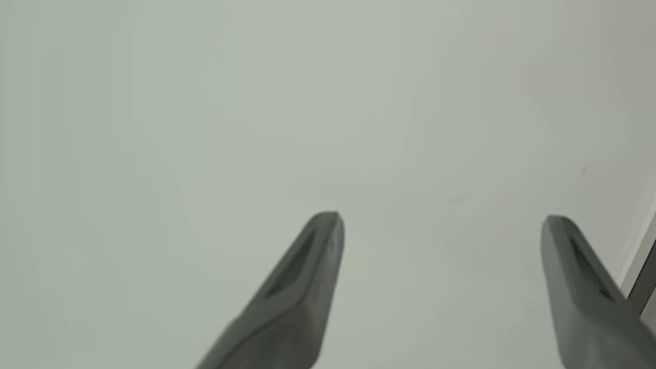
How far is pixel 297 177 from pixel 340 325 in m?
0.290

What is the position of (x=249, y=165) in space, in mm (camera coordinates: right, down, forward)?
(-102, -25, 726)

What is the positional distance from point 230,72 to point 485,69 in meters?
0.312

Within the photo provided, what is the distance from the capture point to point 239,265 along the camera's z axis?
820 millimetres

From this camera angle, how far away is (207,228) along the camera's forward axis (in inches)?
31.07

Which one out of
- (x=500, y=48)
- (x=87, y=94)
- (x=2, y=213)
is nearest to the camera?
(x=500, y=48)

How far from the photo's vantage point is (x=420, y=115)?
0.656 metres

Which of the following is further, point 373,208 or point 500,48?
point 373,208

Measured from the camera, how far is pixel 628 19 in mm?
555

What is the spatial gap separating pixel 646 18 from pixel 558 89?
0.134 m

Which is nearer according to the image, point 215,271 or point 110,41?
point 110,41

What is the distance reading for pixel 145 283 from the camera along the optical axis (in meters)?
0.855

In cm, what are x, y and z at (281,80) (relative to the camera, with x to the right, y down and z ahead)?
(-5.5, -12.9, 65.7)

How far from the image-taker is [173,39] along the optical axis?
64.9 centimetres

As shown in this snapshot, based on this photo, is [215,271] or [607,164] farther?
[215,271]

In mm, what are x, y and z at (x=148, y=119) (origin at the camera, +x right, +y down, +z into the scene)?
(-221, -82, 706)

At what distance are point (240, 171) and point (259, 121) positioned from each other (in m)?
0.082

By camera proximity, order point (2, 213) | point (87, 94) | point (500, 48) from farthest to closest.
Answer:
point (2, 213), point (87, 94), point (500, 48)

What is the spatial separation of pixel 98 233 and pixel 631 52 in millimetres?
774

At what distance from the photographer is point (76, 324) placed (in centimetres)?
91.1

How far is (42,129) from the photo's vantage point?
0.730m

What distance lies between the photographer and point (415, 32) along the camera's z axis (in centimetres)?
60.3

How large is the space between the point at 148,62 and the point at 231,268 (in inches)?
12.65
